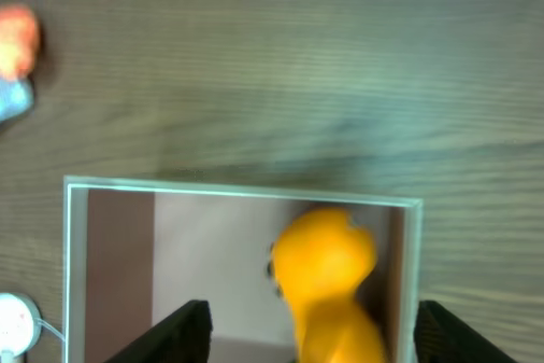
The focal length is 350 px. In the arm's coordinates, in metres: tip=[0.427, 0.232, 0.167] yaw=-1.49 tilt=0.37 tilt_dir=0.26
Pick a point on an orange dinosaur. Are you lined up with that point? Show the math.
Orange dinosaur: at (325, 249)
Spot straight below the gripper: (320, 236)
Gap right in the image ≈ 0.002 m
Gap up in the image ≈ -0.007 m
Image right, in the arm's axes = (cos(yaw), sin(yaw)) = (cos(-1.49), sin(-1.49)) = (0.081, -0.997)
Image up, in the arm's axes = (-sin(yaw), cos(yaw)) = (0.997, 0.081)
Move = gap right × image right + gap up × image up = 0.002 × (0.081, -0.997) + (-0.007) × (0.997, 0.081) = (-0.007, -0.003) m
Goal = tip + move = (0.427, 0.232) + (-0.007, -0.003) = (0.420, 0.229) m
Length of the move = √((-0.007)² + (-0.003)²) = 0.008 m
Lined up (within 0.02 m)? 0.008 < 0.02, so yes
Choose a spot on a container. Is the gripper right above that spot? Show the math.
Container: at (167, 240)
Spot straight below the gripper: (320, 236)
Gap right in the image ≈ -0.127 m
Gap up in the image ≈ -0.017 m
Image right, in the arm's axes = (cos(yaw), sin(yaw)) = (cos(-1.49), sin(-1.49)) = (0.081, -0.997)
Image up, in the arm's axes = (-sin(yaw), cos(yaw)) = (0.997, 0.081)
Move = gap right × image right + gap up × image up = -0.127 × (0.081, -0.997) + (-0.017) × (0.997, 0.081) = (-0.027, 0.125) m
Goal = tip + move = (0.427, 0.232) + (-0.027, 0.125) = (0.400, 0.357) m
Length of the move = √((-0.027)² + 0.125²) = 0.128 m
Lined up (within 0.02 m)? 0.128 ≥ 0.02, so no
